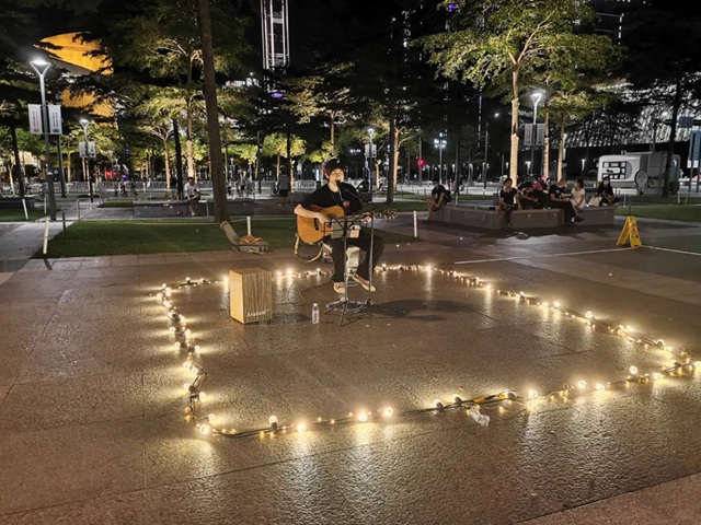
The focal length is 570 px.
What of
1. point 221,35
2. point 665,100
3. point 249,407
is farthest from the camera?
point 665,100

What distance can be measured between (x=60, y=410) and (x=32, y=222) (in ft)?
60.2

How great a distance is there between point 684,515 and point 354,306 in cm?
501

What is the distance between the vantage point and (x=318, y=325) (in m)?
6.92

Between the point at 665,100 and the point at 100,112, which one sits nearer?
the point at 665,100

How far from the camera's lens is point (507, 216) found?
17.4 metres

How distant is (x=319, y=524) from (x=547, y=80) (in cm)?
2074

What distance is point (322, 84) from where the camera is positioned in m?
33.9

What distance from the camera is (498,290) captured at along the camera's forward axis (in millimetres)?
8922

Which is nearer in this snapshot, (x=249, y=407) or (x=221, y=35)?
(x=249, y=407)

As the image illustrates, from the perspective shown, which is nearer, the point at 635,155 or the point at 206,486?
the point at 206,486

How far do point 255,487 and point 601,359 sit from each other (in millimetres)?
3901

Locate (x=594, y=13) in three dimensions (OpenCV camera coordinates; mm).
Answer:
(7639, -7810, 17766)

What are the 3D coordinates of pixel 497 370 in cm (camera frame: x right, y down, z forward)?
(141, 103, 541)

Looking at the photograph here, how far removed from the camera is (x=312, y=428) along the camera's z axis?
4219 mm

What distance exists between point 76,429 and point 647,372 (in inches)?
197

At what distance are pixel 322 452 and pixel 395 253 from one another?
9.35 metres

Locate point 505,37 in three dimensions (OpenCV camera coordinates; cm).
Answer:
(470, -682, 1717)

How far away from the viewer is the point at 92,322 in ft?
23.4

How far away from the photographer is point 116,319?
7254 mm

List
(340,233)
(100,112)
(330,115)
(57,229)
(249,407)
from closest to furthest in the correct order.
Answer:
1. (249,407)
2. (340,233)
3. (57,229)
4. (330,115)
5. (100,112)

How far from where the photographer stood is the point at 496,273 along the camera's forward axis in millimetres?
10453

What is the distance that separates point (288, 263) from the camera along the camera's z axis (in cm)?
1155
